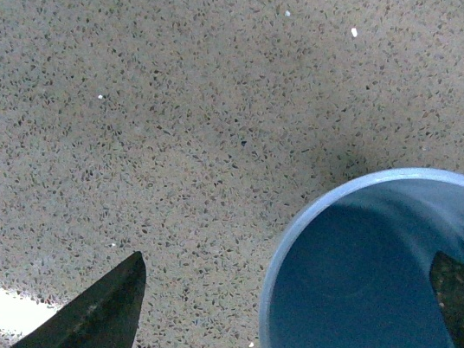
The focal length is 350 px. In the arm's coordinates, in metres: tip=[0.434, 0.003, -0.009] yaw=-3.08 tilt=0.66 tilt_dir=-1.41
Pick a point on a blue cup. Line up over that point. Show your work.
Blue cup: at (382, 228)
Where the gripper would land: (282, 264)
Offset right in the image ≈ 0.056 m
Offset up in the image ≈ 0.014 m
Image right, in the arm's axes = (cos(yaw), sin(yaw)) = (cos(-3.08), sin(-3.08)) = (-0.998, -0.062)
Image up, in the arm's axes = (-sin(yaw), cos(yaw)) = (0.062, -0.998)
Move = offset right × image right + offset up × image up = 0.056 × (-0.998, -0.062) + 0.014 × (0.062, -0.998) = (-0.055, -0.017) m
New position = tip + move = (0.434, 0.003) + (-0.055, -0.017) = (0.379, -0.014) m
Distance to move = √((-0.055)² + (-0.017)²) = 0.058 m
Lined up before moving (within 0.02 m)? 0.058 ≥ 0.02, so no
